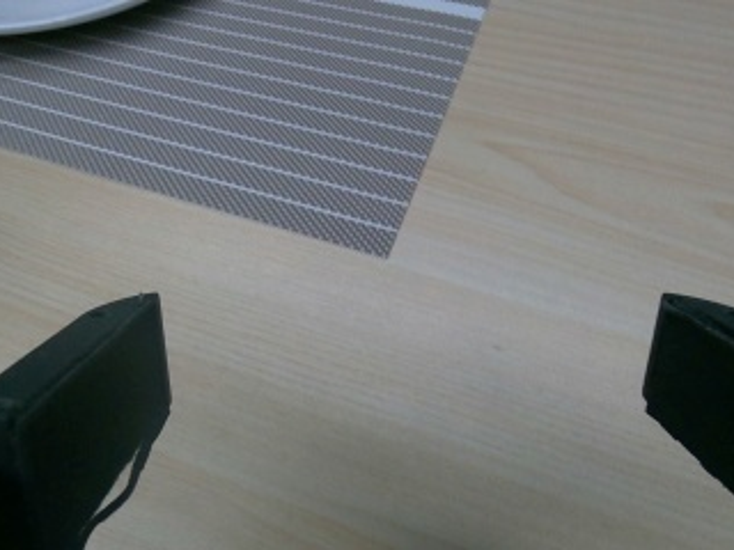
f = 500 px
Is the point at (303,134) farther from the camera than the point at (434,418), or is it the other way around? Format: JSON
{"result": "point at (303,134)"}

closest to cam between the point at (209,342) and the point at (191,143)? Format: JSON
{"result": "point at (209,342)"}

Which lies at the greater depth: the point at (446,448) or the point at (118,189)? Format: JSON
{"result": "point at (118,189)"}

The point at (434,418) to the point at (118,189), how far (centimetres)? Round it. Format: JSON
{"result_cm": 14}

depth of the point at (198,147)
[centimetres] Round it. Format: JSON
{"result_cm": 20}

